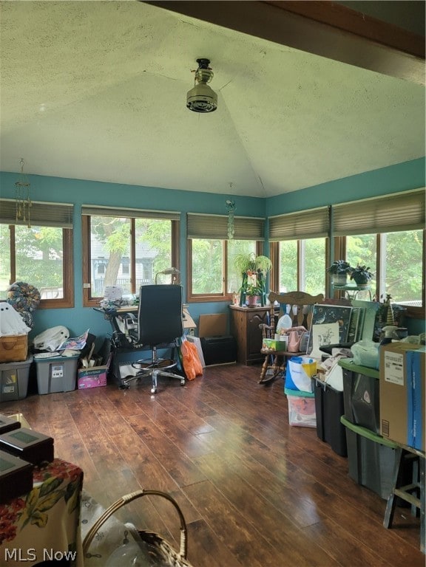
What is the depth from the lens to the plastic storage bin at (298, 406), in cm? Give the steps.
Edge pixels: (300, 391), (301, 427)
Real span across the view ≈ 29.8 cm
Apparent span = √((301 - 300)² + (427 - 391)²) = 36 px
Focal length ≈ 380 px
Depth = focal length × real span / apparent span = 380 × 29.8 / 36 = 314.6 cm
